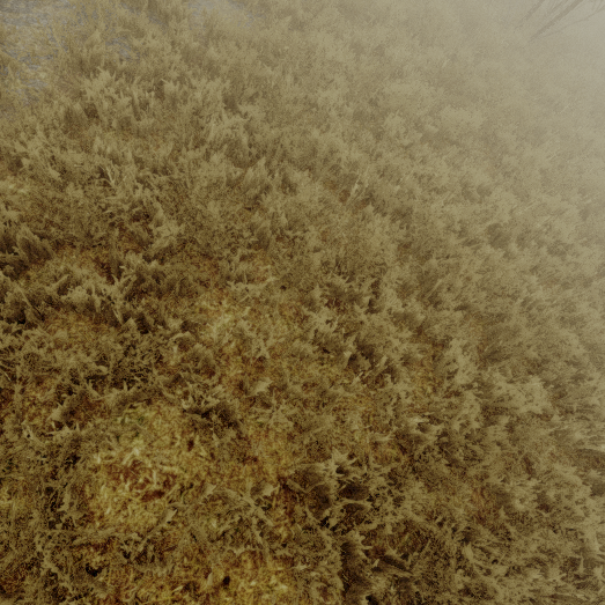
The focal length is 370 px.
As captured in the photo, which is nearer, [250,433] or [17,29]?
[250,433]

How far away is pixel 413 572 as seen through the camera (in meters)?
2.85

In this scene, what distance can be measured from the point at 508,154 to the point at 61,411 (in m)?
7.63

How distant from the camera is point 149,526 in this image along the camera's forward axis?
2576mm

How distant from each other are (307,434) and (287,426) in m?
0.24

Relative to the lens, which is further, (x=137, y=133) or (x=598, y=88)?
(x=598, y=88)

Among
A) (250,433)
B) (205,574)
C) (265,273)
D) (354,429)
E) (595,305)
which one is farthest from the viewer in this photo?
(595,305)

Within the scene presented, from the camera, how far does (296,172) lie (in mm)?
4475

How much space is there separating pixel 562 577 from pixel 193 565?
3471mm

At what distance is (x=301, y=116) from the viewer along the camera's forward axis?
535 centimetres

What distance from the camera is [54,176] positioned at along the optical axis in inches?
121

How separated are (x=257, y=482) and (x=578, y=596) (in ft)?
9.05

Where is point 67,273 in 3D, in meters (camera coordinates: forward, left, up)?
(3.21, 2.07, 0.25)

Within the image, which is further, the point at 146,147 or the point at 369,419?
the point at 146,147

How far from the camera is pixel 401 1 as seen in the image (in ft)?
24.5

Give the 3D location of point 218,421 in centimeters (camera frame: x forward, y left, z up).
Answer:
(280, 65, -91)

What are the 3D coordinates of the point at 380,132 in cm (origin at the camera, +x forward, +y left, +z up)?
(589, -121, 266)

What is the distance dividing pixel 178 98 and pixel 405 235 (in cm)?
326

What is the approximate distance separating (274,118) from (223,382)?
345 centimetres

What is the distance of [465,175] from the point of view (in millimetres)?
5881

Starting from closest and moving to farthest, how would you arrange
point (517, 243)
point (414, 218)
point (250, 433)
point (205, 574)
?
point (205, 574) < point (250, 433) < point (414, 218) < point (517, 243)

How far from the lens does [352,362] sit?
3.77 meters

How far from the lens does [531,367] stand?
182 inches
